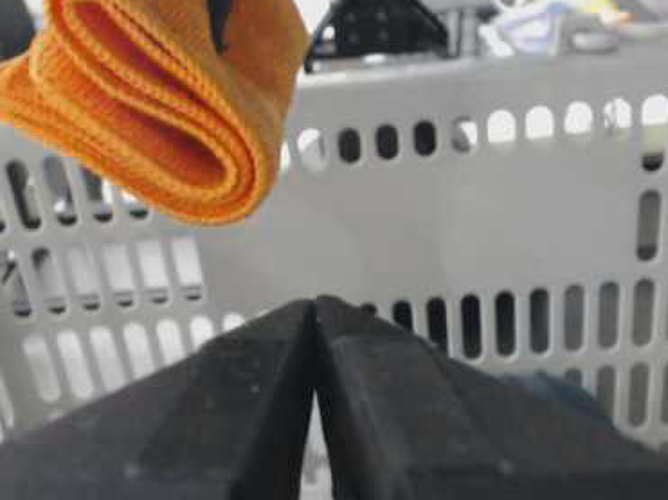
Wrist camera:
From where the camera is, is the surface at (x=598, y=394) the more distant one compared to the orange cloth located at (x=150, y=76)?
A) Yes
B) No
A
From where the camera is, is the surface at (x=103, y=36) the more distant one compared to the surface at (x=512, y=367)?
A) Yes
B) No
B
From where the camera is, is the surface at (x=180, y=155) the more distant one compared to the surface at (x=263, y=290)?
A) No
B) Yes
A
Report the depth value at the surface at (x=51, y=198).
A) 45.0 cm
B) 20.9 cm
A
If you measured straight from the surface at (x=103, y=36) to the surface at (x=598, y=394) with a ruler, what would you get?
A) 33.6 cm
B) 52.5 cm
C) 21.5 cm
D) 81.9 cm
A
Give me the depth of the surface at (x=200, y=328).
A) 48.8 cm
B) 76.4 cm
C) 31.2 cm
A
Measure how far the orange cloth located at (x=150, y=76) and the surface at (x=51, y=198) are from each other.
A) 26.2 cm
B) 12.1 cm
A
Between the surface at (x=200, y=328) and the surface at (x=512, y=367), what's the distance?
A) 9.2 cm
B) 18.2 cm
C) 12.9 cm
C
